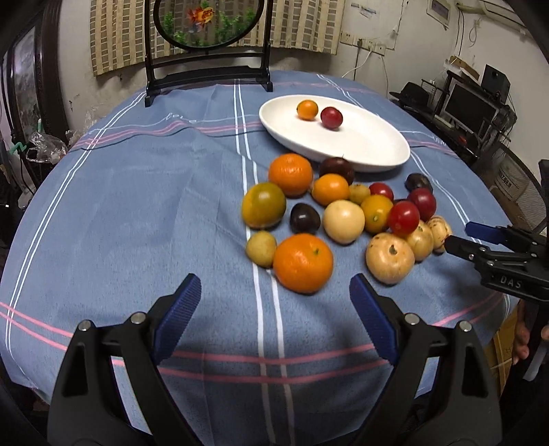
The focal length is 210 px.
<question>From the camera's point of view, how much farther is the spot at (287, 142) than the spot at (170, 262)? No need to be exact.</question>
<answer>Around 0.09m deeper.</answer>
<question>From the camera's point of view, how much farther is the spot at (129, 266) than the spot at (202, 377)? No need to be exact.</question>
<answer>Around 0.06m deeper.</answer>
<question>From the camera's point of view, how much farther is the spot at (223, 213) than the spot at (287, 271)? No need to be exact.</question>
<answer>Around 0.06m deeper.</answer>
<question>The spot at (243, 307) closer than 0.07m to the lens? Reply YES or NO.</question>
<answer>NO</answer>
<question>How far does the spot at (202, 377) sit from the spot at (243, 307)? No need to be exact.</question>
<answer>Best guess: 0.06m.</answer>
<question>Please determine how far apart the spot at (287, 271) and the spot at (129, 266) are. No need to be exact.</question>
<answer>Close to 0.14m.</answer>
